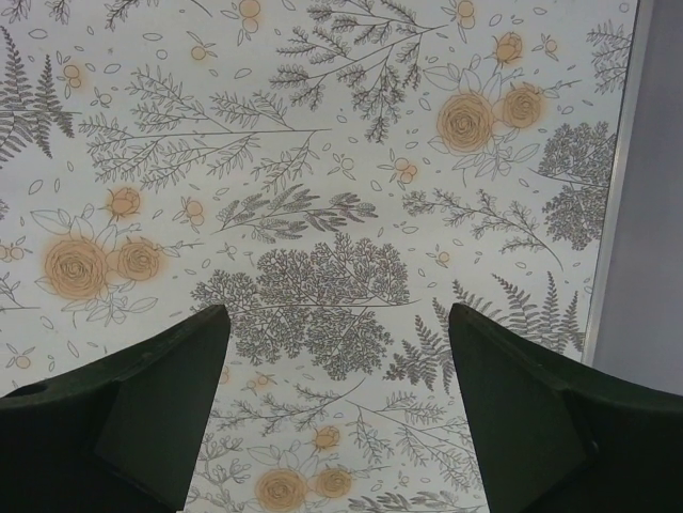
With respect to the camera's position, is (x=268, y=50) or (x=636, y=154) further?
(x=636, y=154)

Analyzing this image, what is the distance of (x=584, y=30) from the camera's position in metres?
0.28

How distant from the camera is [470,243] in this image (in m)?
0.30

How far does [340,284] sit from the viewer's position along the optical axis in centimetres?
29.7

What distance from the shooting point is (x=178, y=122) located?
26.8 cm

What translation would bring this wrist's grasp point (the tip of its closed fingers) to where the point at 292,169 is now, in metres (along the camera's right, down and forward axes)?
(-0.031, -0.080, 0.130)

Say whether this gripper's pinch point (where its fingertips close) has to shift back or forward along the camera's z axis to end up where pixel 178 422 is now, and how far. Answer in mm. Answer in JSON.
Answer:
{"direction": "back", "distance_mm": 45}

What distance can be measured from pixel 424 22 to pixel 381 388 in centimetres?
25.5

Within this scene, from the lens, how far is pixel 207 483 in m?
0.32

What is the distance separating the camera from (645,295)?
0.31 meters

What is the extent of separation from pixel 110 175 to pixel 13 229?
7.3cm

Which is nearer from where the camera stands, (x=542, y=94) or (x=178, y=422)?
(x=178, y=422)

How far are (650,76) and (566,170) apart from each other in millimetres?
86

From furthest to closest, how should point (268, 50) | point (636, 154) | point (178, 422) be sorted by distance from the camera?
point (636, 154)
point (268, 50)
point (178, 422)

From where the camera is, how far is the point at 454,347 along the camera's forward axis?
14.6 centimetres

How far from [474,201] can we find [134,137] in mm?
230

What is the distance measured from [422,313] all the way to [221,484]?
0.656 ft

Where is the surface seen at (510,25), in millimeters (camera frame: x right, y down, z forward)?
(112, -156, 275)

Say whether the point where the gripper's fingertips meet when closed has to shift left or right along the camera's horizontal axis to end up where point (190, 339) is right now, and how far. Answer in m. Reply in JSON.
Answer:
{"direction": "left", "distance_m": 0.039}

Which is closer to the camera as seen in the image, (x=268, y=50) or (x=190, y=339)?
(x=190, y=339)

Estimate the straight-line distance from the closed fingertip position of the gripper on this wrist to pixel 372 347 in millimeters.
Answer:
166

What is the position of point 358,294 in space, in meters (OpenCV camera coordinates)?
(0.011, 0.024, 0.299)

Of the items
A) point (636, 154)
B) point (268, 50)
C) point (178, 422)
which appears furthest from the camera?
point (636, 154)

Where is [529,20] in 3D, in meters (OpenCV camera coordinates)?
(0.125, -0.159, 0.275)

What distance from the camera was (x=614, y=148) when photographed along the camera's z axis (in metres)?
0.30

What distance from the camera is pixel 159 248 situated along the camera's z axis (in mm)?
281

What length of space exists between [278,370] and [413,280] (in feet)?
0.39
